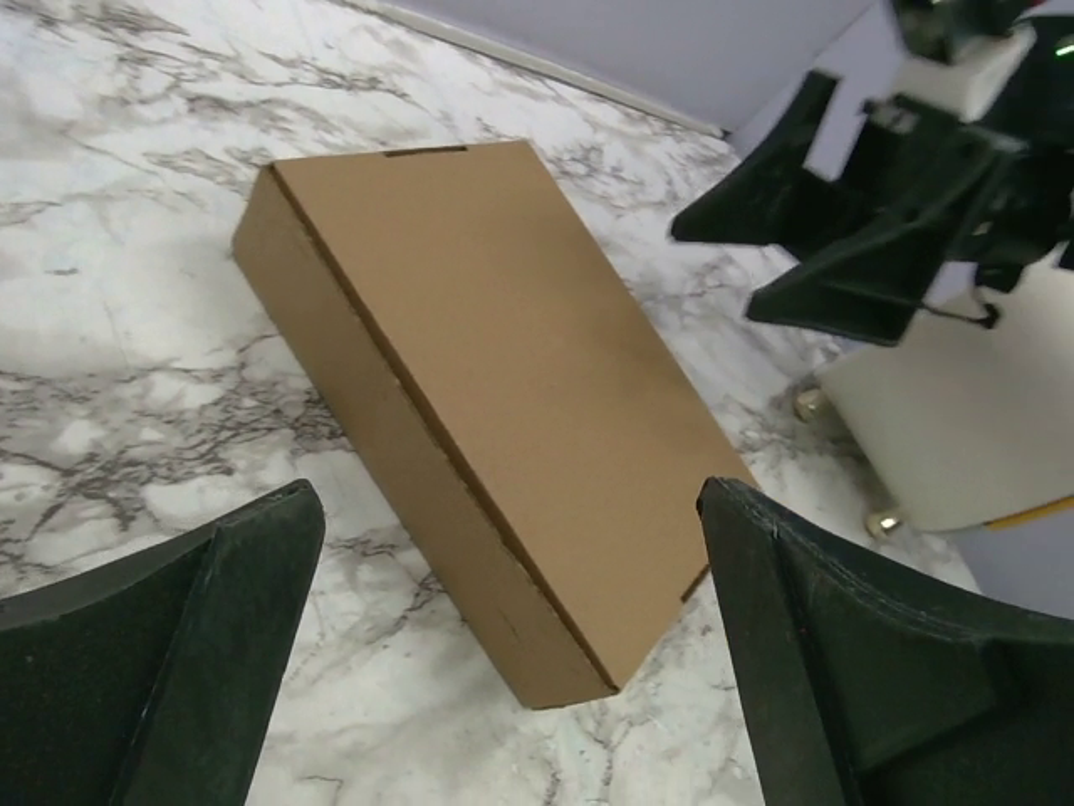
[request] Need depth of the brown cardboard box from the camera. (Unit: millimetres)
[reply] 296 millimeters
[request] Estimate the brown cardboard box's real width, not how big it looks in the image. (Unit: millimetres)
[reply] 255 millimeters
